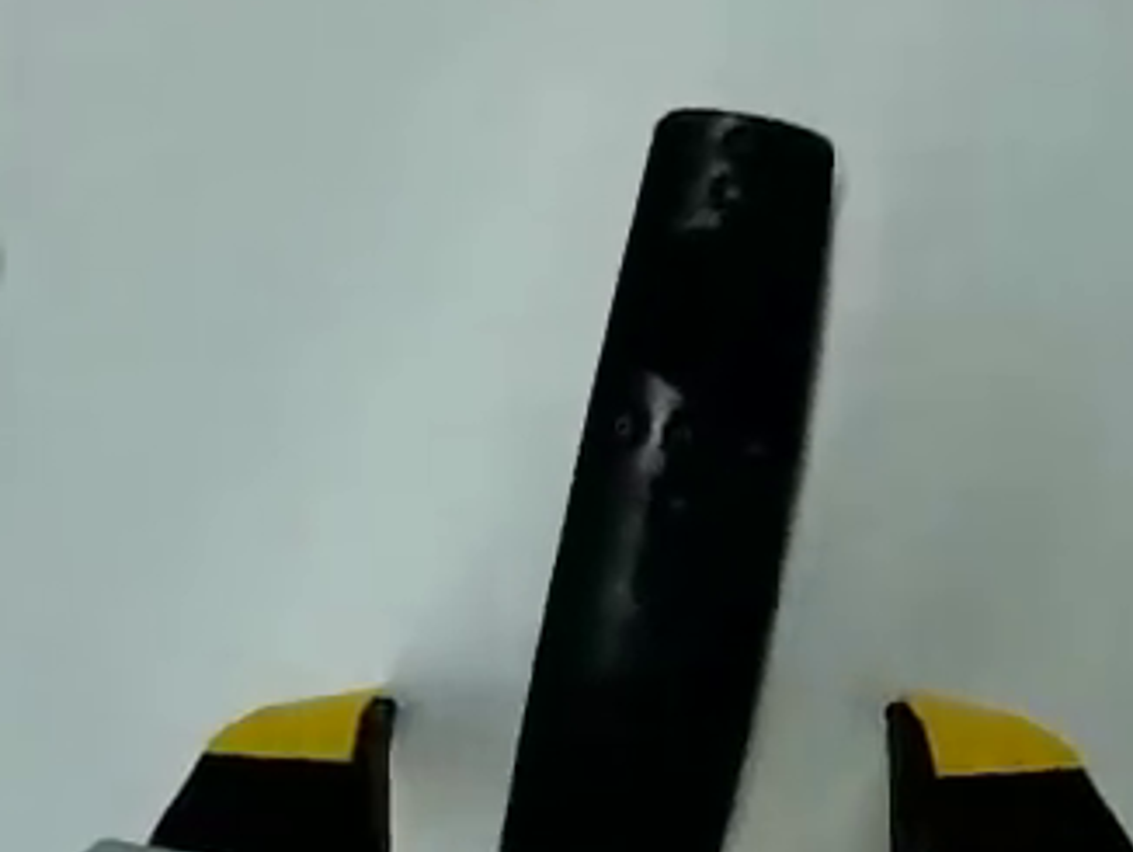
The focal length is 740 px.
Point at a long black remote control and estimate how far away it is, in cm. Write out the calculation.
Pixel: (675, 505)
Endpoints: (571, 491), (785, 534)
Size in the image = sqrt((785 - 571)^2 + (534 - 491)^2) = 218 px
Actual size: about 3.8 cm
Depth = focal length * actual size / size in the image = 740 * 3.8 / 218 = 12.9 cm
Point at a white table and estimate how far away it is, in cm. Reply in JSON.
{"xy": [196, 210], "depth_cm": 15.6}
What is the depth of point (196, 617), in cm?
12.7
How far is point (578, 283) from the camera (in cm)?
14.9
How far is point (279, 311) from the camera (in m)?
0.147
